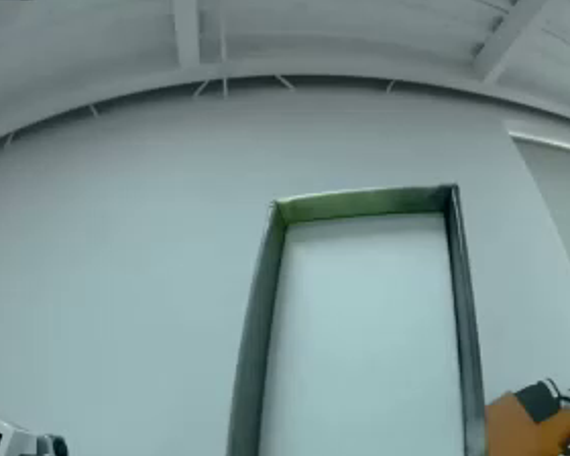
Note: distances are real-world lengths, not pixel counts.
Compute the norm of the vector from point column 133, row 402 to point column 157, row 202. 86.2 cm
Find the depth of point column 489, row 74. 195.7 cm
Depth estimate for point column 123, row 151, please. 166.2 cm
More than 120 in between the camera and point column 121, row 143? no
